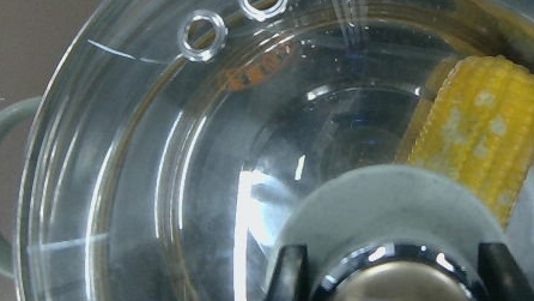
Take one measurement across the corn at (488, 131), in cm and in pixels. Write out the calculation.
Real span ≈ 4.8 cm
Edges: (435, 99), (533, 159)
Apparent span = √((533 − 435)² + (159 − 99)²) = 115 px
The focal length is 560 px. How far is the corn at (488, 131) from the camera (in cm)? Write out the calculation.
Distance from the camera = focal length × real span ÷ apparent span = 560 × 4.8 ÷ 115 = 23.4 cm
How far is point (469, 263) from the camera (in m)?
0.142
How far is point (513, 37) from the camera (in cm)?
22.3
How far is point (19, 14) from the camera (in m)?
0.323
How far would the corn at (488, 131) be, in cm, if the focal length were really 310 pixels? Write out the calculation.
Distance from the camera = focal length × real span ÷ apparent span = 310 × 4.8 ÷ 115 = 12.9 cm
